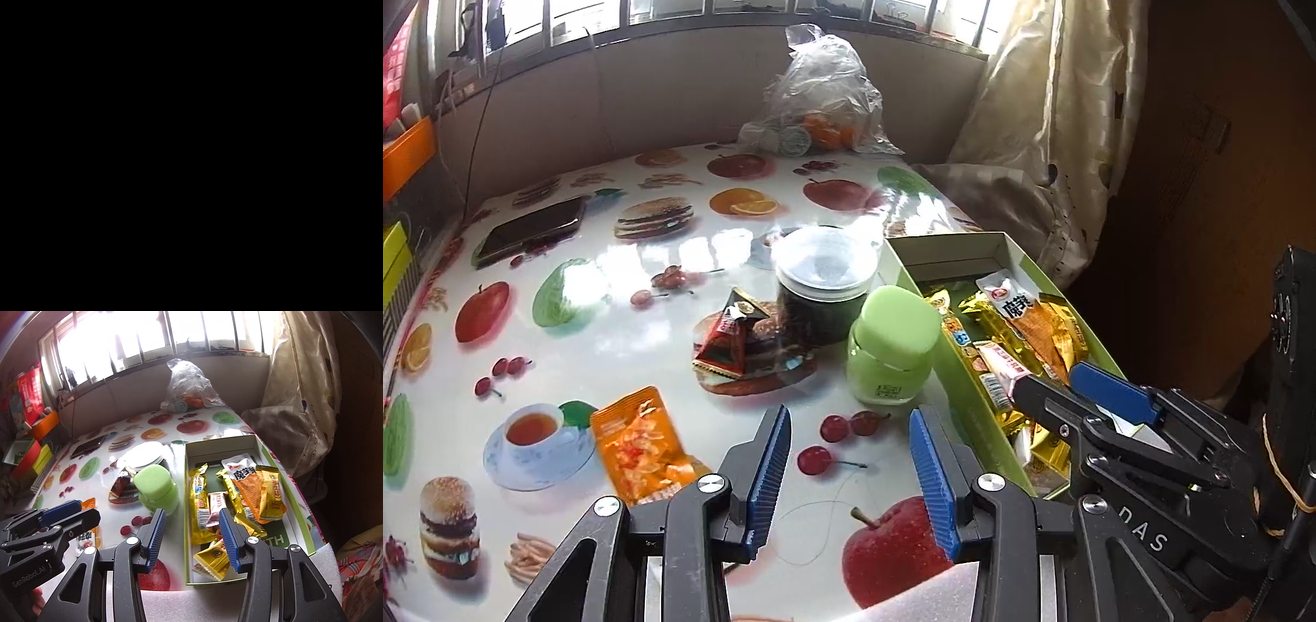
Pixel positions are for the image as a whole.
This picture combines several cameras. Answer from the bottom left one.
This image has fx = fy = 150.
- dist point column 116, row 399 to the green cardboard box seen at column 220, row 447 (centimeters): 56
- dist point column 302, row 546 to point column 181, row 362 (centimeters): 55
- dist point column 92, row 434 to point column 135, row 456 (centimeters): 51
- dist point column 173, row 494 to point column 81, row 465 (centimeters): 37
- the green cardboard box seen at column 220, row 447 vs point column 135, row 456 farther: green cardboard box seen at column 220, row 447
- proximity winner point column 116, row 399 vs point column 181, row 362: point column 181, row 362
- depth at point column 173, row 494 (centimeters): 21
